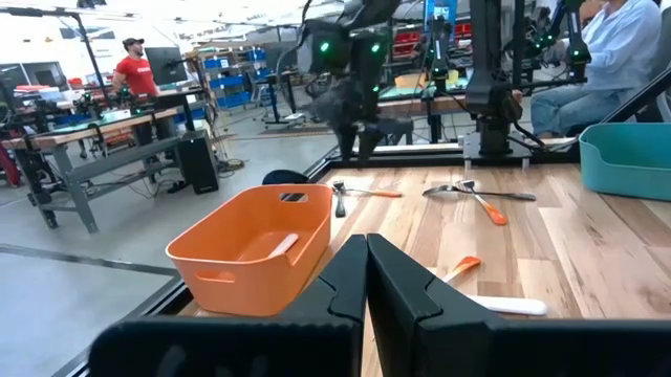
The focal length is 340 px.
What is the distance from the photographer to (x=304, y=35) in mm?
481

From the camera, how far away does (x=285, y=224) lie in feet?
1.73

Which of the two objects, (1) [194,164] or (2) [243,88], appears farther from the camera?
(2) [243,88]

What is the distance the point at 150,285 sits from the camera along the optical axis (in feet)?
6.57

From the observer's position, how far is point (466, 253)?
1.374ft

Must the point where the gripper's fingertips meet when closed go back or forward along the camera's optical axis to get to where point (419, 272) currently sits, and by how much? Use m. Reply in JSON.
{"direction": "back", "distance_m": 0.033}

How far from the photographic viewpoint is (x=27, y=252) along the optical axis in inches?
104.95

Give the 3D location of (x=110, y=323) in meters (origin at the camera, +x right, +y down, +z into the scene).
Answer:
(-1.158, 0.672, 1.712)

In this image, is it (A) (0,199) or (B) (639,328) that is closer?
(B) (639,328)

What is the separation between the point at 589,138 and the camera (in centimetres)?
59.5

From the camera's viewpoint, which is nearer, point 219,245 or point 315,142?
point 219,245

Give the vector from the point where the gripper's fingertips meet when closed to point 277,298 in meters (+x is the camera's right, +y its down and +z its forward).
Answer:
(-0.074, 0.094, 0.247)

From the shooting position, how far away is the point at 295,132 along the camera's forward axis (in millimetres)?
5255

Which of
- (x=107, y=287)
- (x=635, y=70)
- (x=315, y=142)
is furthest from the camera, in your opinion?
(x=315, y=142)

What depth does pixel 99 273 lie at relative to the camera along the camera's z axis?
2230 millimetres

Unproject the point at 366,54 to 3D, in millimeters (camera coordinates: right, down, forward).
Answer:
(42, -201, 498)

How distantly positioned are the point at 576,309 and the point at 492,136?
0.45 metres

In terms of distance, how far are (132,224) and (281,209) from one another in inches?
117.54

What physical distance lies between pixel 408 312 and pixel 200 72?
499.3 cm

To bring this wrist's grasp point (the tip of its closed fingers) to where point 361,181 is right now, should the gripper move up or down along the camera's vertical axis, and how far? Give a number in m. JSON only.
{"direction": "up", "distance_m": 0.039}

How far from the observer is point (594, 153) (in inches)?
20.27

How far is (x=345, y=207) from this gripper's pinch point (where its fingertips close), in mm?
492

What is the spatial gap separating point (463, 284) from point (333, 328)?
36.9cm

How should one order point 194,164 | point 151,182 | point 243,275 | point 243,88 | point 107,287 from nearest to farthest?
point 243,275 < point 107,287 < point 194,164 < point 151,182 < point 243,88

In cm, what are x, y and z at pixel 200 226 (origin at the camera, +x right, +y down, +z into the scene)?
(-17.0, 4.4, 42.1)

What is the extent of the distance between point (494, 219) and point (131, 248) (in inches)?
106.89

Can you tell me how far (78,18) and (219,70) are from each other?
1645 mm
